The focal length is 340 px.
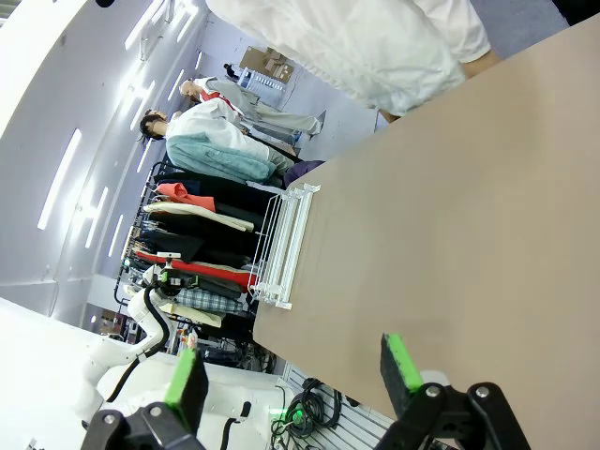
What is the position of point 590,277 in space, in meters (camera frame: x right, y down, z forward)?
(0.306, 0.043, 0.257)

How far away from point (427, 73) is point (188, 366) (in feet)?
2.06

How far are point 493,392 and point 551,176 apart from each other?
0.38 metres

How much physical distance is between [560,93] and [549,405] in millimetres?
384

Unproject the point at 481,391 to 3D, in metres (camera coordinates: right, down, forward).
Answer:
(0.062, 0.052, 0.095)

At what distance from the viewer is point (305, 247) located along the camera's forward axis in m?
1.03

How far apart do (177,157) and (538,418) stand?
1651 millimetres

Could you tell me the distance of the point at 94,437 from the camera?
79 millimetres

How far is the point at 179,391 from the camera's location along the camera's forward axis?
11.0 cm

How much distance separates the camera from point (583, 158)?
0.29 meters

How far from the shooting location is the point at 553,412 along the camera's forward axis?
0.25 meters

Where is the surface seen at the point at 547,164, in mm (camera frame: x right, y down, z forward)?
(324, -91, 349)

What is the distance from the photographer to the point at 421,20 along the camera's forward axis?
480mm

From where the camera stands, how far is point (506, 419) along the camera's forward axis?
3.16 inches

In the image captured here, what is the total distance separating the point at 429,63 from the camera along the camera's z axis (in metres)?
0.54

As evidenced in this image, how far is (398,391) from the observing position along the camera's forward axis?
0.387ft

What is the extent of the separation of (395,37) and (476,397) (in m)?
0.59

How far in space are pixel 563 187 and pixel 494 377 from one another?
0.24 m
